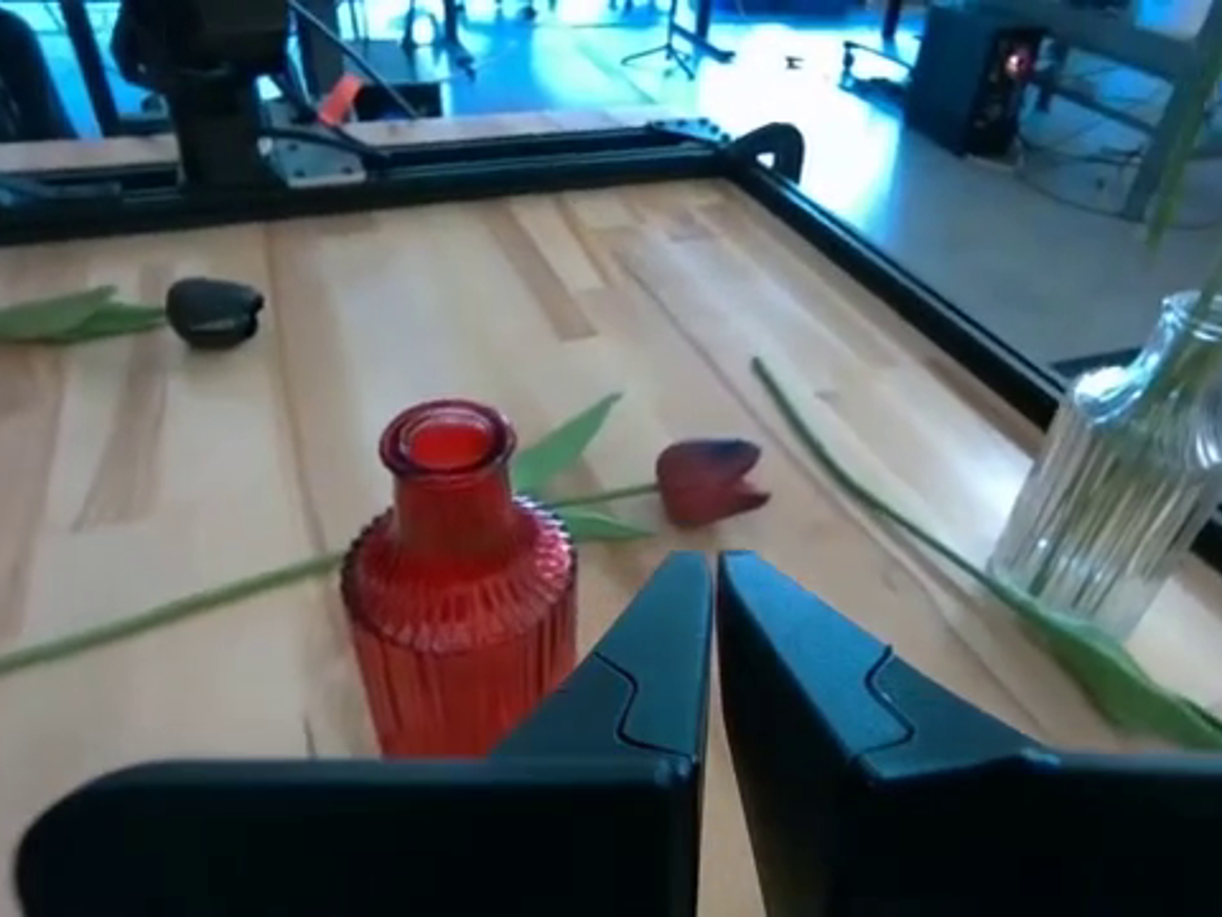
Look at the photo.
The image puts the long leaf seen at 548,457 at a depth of 35.1 cm.
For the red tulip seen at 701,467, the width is 3.4 cm.
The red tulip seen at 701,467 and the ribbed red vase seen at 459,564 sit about 15.8 cm from each other.
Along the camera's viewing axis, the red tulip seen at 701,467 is 33.2 cm out.
